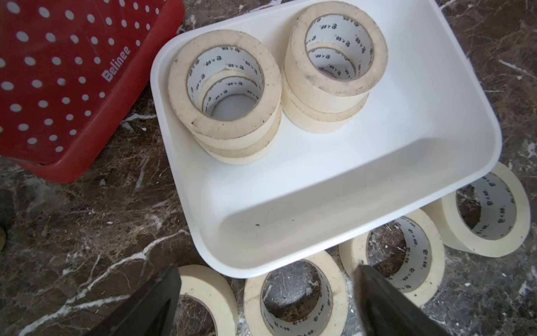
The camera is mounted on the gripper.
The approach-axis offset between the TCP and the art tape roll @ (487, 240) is 4.1in.
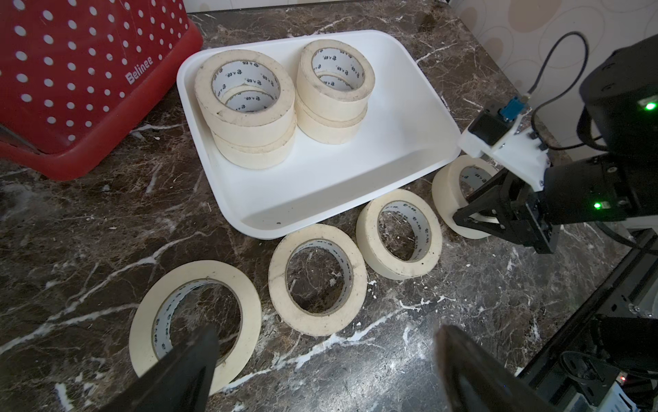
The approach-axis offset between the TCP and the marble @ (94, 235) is 6.1in.
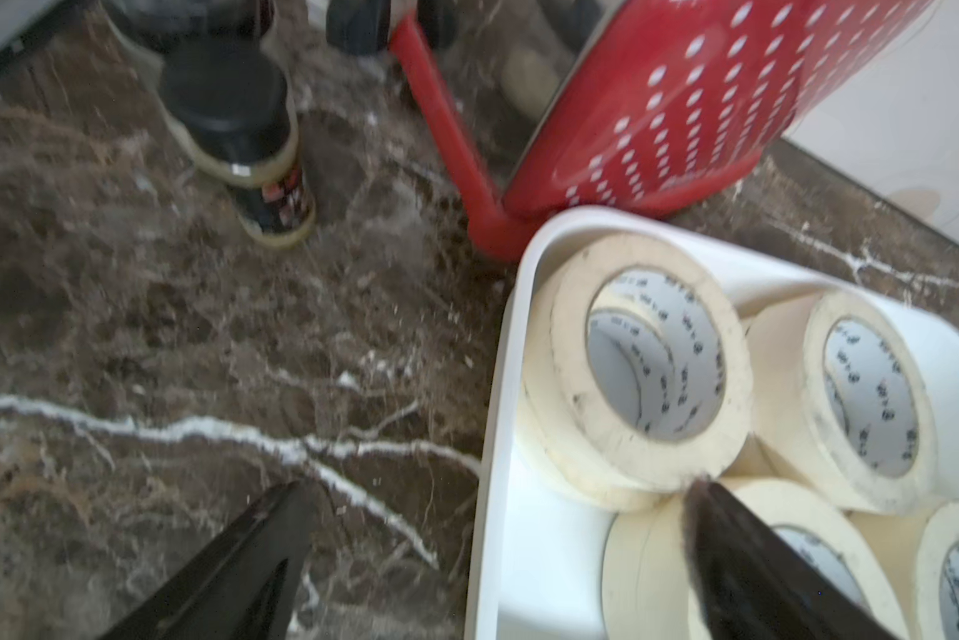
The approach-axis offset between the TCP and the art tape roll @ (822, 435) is 3.7in.
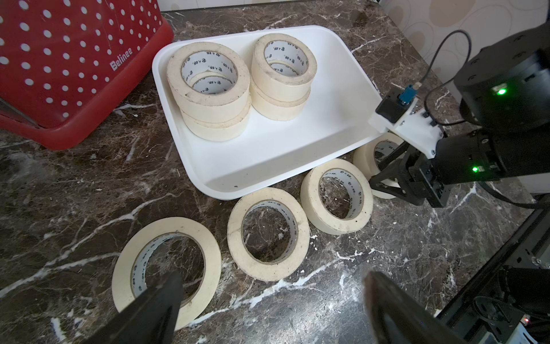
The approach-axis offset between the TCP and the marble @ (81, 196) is 6.2in.
